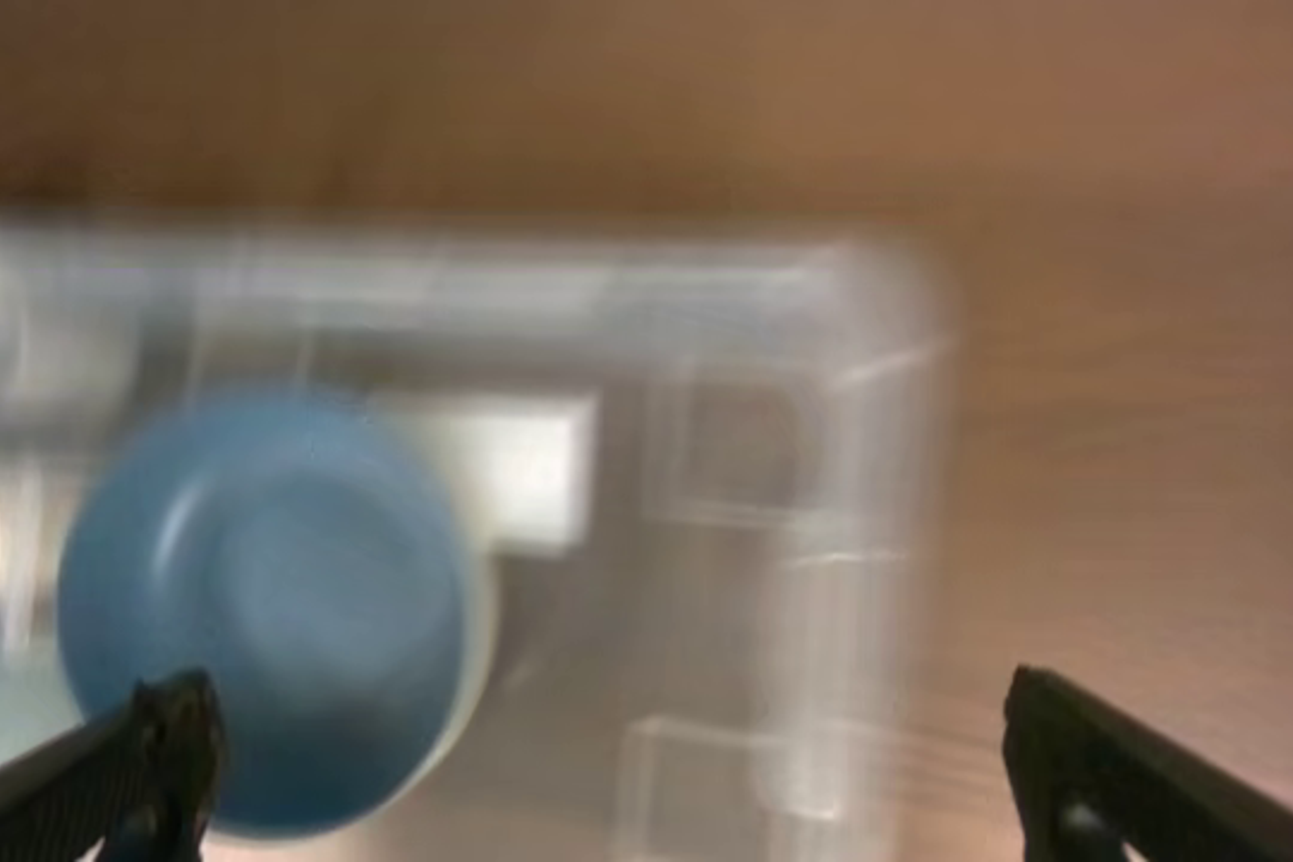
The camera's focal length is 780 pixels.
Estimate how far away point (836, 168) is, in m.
0.357
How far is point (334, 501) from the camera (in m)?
0.385
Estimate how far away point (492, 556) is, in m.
0.393
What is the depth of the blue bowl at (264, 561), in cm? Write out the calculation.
Actual size ≈ 20.5 cm
Edge pixels: (111, 463), (440, 745)
Size in the image = √((440 - 111)² + (745 - 463)²) = 433 px
Distance from the camera = focal length × actual size / size in the image = 780 × 20.5 / 433 = 36.9 cm
